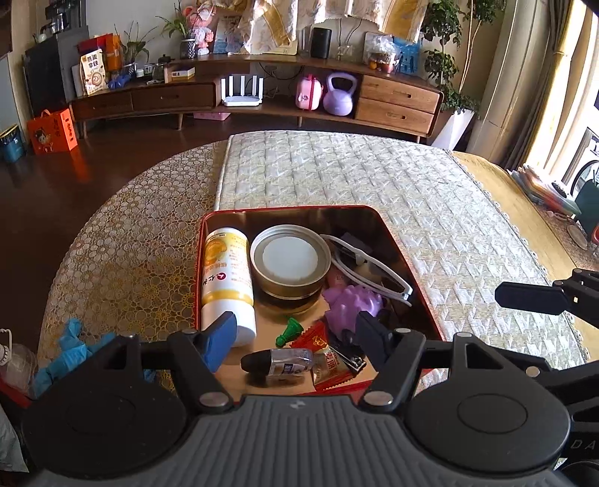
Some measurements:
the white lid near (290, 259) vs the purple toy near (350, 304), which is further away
The white lid.
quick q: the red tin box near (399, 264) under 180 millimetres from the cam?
No.
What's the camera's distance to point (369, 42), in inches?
About 51.1 inches.
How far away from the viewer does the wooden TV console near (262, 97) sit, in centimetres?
About 165.0 centimetres.
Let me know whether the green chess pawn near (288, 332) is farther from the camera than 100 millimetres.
Yes.
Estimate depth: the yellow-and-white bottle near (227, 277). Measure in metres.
About 0.225 metres.
